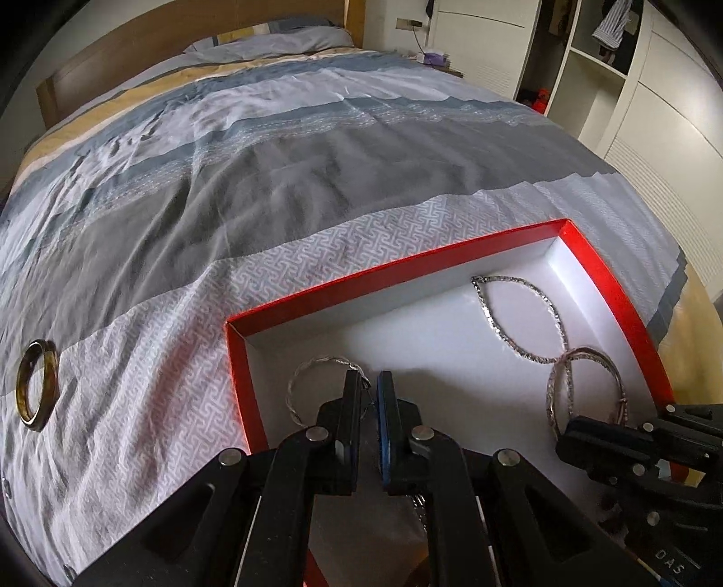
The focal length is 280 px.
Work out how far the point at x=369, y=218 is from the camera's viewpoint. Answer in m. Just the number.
0.174
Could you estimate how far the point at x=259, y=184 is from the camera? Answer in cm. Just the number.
19.4
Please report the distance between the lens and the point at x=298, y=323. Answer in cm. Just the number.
11.8
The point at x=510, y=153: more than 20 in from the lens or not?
no
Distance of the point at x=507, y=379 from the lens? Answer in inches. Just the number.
5.0
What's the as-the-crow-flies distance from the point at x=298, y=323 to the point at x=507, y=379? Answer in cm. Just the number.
10.7
